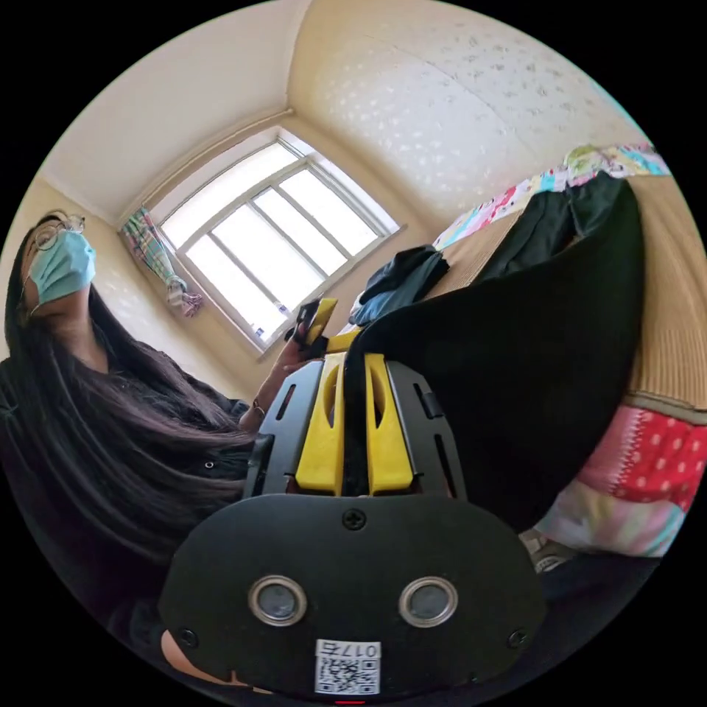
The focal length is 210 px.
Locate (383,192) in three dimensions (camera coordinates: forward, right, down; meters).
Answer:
(1.681, 0.321, -1.725)

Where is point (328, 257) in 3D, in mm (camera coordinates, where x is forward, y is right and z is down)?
(1894, -238, -1033)

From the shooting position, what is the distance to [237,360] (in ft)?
5.44

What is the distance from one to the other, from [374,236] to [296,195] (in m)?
0.96

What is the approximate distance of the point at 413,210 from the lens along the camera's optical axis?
1752 millimetres

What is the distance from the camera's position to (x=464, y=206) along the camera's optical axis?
1310 mm

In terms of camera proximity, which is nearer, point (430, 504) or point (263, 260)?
point (430, 504)

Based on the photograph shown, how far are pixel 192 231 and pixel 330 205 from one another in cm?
146.9

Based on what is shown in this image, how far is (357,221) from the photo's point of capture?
1.92m

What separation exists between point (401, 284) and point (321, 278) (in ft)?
4.68

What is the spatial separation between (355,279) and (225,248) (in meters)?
1.32

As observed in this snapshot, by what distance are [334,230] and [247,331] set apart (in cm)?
132.5

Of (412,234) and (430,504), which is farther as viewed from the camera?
(412,234)

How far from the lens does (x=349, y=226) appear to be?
6.250 ft

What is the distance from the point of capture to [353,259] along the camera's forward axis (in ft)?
6.23

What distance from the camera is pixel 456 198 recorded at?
129.9cm

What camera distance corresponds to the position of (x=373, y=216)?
186.2 cm

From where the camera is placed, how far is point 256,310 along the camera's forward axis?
5.818ft

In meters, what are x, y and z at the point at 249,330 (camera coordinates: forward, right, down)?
(1.733, -0.938, -0.283)

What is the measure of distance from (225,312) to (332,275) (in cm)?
107.4

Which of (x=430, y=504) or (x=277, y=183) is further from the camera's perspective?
(x=277, y=183)
